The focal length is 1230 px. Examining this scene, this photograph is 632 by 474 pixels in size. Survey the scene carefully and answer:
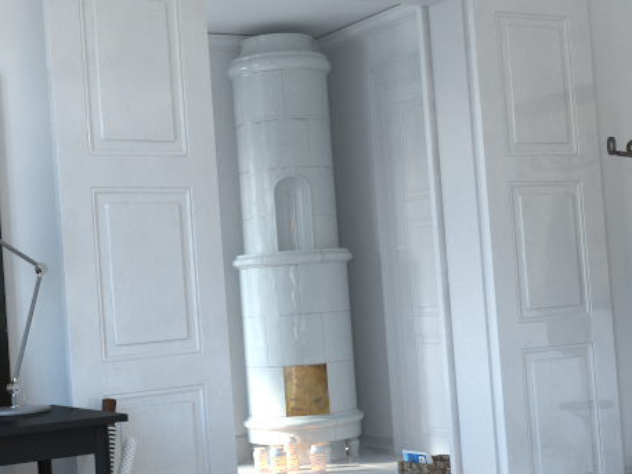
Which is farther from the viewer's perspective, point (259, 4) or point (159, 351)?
point (259, 4)

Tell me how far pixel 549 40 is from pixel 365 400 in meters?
3.49

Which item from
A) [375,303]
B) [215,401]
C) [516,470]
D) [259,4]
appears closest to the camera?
[215,401]

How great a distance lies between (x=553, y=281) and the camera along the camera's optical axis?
17.6 feet

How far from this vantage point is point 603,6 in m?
5.78

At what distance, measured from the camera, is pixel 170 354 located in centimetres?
436

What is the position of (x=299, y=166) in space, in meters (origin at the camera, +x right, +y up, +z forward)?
(-0.11, 0.44, 7.73)

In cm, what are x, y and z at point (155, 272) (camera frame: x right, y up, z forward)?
(-57, -13, 434)

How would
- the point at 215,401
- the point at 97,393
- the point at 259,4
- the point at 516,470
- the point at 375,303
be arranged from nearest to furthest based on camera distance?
the point at 97,393 → the point at 215,401 → the point at 516,470 → the point at 259,4 → the point at 375,303

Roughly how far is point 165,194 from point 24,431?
50.0 inches

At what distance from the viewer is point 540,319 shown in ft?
17.5

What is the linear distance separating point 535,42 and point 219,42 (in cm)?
311

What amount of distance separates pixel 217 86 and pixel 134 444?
448cm

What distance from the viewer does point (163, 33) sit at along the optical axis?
4452 millimetres

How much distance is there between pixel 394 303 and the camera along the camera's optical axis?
7.84 metres

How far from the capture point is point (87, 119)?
13.8 feet

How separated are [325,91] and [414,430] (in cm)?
224

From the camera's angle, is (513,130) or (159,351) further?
(513,130)

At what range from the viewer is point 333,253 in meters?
7.71

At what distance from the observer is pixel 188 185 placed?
4.47 meters

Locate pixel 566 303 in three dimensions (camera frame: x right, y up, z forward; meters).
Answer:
(1.09, -0.29, 5.40)

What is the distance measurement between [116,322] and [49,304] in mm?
251

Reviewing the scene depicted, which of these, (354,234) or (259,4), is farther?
(354,234)
